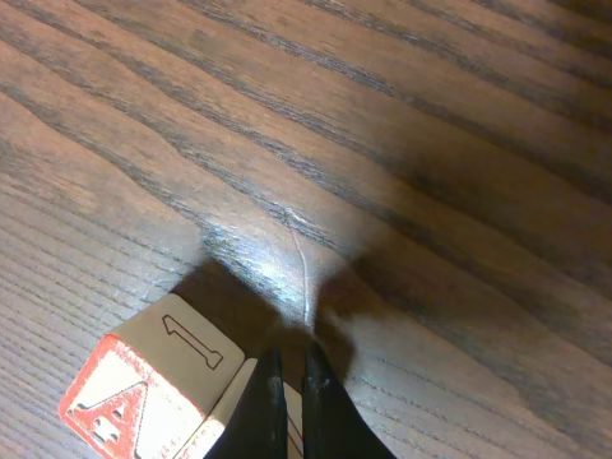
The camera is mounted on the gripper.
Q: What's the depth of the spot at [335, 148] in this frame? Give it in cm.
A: 10.5 cm
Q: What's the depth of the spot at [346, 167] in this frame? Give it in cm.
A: 10.6 cm
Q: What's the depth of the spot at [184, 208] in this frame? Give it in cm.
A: 11.5 cm
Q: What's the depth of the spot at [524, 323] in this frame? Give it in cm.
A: 10.5 cm
